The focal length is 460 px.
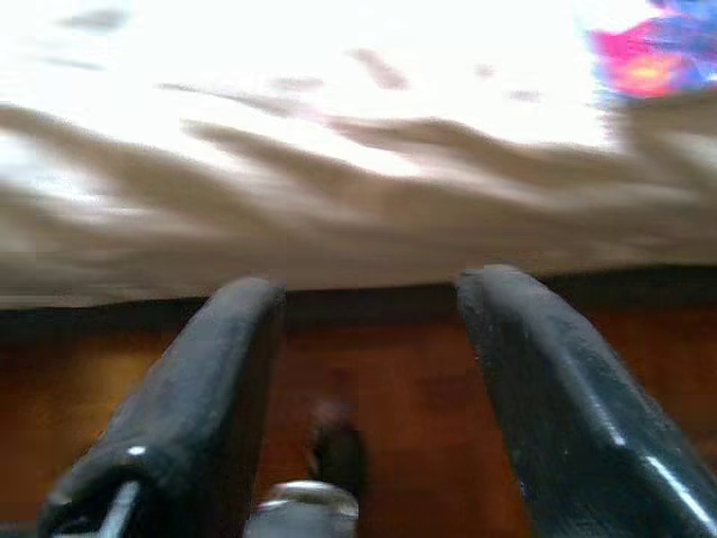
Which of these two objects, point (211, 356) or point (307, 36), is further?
point (307, 36)

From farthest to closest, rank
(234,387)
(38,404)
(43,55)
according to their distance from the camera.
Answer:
(38,404) → (43,55) → (234,387)

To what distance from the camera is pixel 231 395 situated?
0.206 feet

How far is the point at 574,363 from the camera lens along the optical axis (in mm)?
63

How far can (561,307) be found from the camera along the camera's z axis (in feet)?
0.249

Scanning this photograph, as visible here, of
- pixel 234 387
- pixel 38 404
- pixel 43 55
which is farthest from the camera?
pixel 38 404

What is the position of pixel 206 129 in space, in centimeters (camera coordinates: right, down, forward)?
(-10.2, -9.2, 30.9)

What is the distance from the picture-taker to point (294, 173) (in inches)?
12.74

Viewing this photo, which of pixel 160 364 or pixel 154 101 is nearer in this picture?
pixel 160 364

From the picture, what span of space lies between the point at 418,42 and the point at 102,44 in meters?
0.221

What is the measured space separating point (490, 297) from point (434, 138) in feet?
0.827

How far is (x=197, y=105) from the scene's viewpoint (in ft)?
1.010

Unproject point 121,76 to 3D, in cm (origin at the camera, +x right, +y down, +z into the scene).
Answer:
(-15.9, -12.7, 30.6)

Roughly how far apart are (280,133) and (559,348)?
0.925ft

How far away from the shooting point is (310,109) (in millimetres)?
314

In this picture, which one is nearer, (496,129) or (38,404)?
(496,129)

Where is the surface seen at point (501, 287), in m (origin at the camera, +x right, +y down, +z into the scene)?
(0.028, 0.005, 0.085)

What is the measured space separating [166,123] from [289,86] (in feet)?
0.290

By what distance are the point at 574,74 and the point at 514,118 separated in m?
0.060

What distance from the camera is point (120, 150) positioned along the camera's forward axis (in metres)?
0.308

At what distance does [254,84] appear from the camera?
0.312 metres

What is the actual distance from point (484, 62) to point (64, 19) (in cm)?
29.6

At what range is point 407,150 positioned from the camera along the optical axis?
1.045 ft
